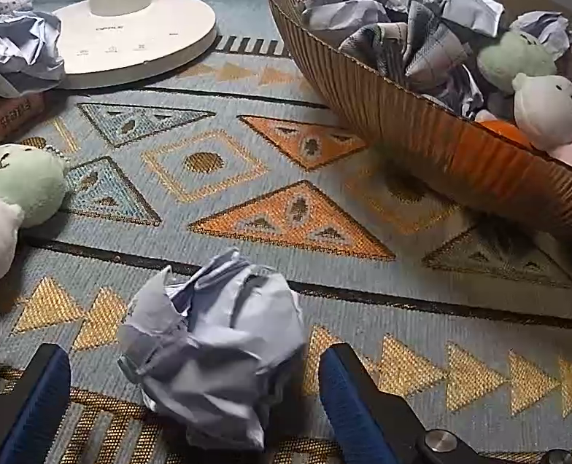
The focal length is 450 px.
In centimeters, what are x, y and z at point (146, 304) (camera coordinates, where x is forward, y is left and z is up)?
(10.9, 3.5, -1.8)

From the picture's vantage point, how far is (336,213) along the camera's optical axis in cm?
20.2

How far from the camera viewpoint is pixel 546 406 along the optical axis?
5.71 inches

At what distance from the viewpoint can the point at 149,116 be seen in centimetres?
24.1

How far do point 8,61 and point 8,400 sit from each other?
7.41 inches

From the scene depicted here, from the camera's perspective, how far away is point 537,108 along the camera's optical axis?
0.182 metres

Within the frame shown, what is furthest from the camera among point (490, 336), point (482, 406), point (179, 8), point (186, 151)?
point (179, 8)

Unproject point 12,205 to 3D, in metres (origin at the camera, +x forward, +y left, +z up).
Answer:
(0.154, 0.107, 0.011)

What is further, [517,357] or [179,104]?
[179,104]

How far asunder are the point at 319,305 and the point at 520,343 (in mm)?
87

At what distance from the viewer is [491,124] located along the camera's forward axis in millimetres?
185

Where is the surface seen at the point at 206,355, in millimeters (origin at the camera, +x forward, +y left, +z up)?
(103, 18, -29)

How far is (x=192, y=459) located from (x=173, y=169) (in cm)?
13.7

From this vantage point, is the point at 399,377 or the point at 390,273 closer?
the point at 399,377

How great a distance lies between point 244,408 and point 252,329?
20 mm

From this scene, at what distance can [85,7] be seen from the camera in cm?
32.0

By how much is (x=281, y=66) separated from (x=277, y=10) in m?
0.108

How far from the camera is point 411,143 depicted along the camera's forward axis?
0.512 feet

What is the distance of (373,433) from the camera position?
84mm

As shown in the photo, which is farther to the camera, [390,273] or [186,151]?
[186,151]

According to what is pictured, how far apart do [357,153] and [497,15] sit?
109 millimetres

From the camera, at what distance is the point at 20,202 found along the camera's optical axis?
6.23 inches

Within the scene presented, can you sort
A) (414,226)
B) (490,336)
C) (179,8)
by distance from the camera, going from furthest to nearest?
(179,8)
(414,226)
(490,336)
